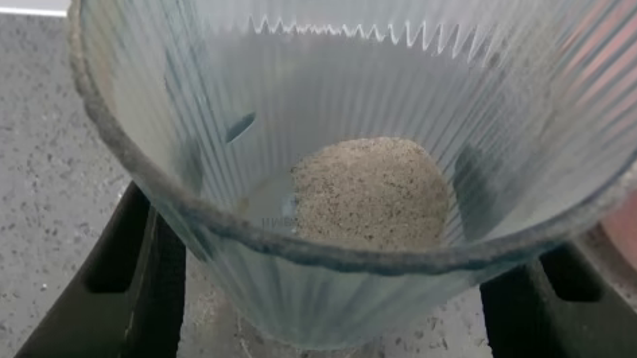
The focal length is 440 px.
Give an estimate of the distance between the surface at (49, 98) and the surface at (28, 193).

2.7 inches

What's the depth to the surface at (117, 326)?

2.7 inches

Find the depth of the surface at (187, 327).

7.7 inches

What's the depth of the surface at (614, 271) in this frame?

8.5 inches

